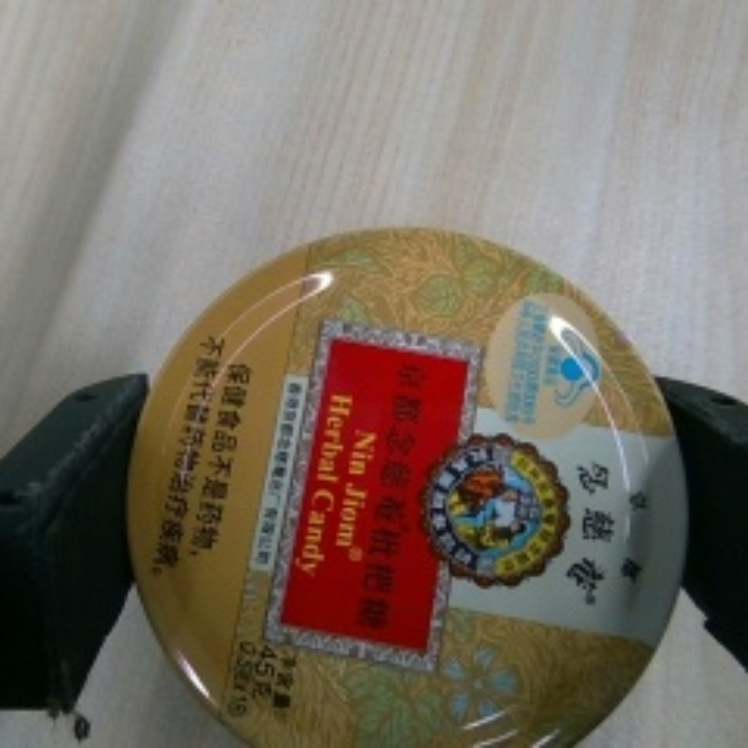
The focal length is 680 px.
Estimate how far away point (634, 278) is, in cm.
11.6
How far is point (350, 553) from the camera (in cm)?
7.2
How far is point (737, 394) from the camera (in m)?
0.112
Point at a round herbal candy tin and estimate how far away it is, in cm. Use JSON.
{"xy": [409, 506], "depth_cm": 7.3}
